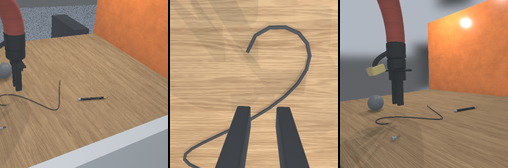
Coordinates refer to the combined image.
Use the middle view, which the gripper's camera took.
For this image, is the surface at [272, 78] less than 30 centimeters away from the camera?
yep

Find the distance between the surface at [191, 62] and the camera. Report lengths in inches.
6.3 inches

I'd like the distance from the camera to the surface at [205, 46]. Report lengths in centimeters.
15.4 centimeters

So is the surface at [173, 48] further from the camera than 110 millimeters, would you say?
yep

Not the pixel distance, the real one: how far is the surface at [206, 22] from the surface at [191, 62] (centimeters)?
4.5 centimeters

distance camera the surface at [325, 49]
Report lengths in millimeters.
147 millimeters

